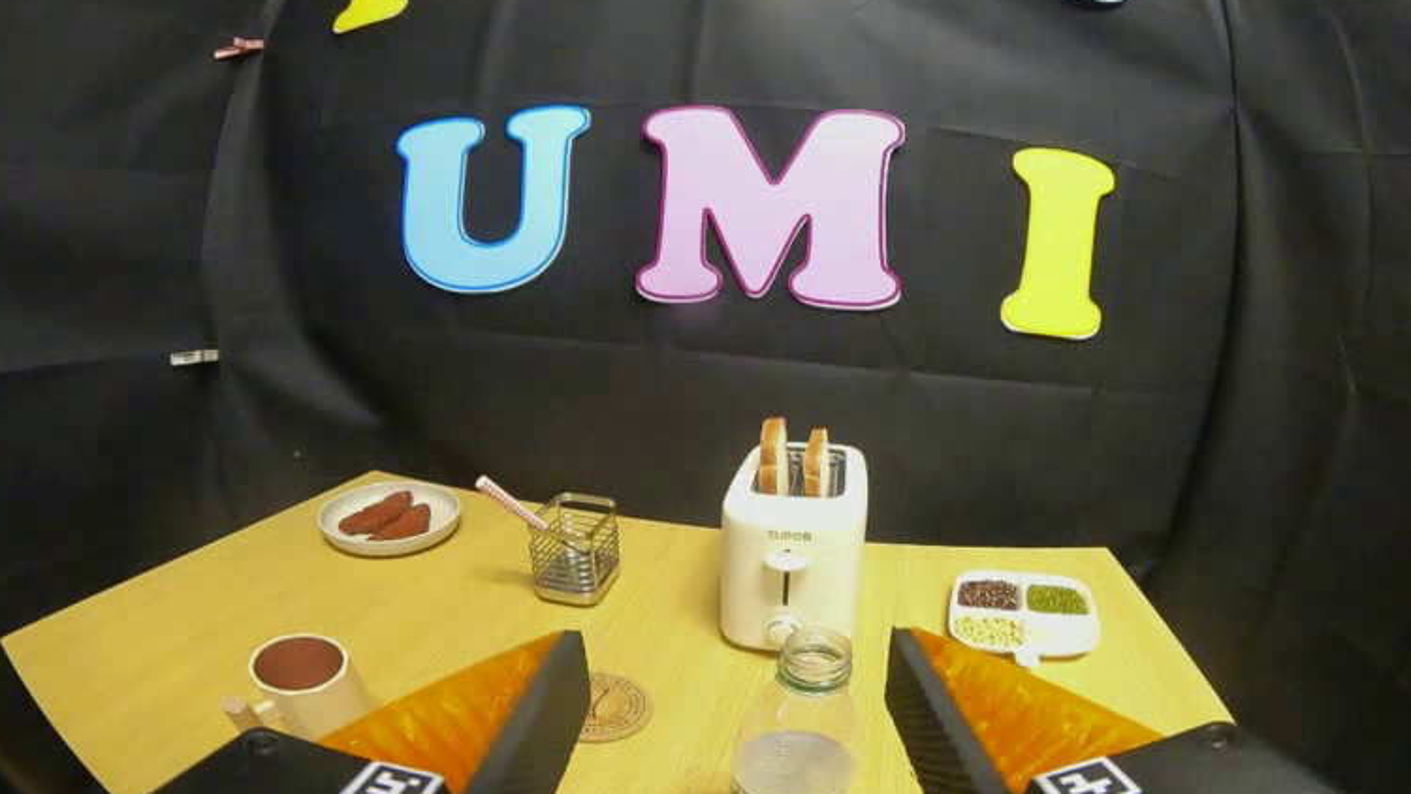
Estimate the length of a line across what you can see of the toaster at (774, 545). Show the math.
Physical size: about 12.0 cm
Edges: (723, 544), (862, 549)
Size in the image = sqrt((862 - 723)^2 + (549 - 544)^2) = 139 px
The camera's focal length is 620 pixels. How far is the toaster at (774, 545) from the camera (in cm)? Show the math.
Distance from the camera = focal length * physical size / size in the image = 620 * 12.0 / 139 = 53.5 cm
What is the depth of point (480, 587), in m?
0.610
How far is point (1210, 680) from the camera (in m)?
0.730
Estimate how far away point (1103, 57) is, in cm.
72.3
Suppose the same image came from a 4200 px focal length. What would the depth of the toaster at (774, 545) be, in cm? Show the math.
Distance from the camera = focal length * physical size / size in the image = 4200 * 12.0 / 139 = 362.6 cm
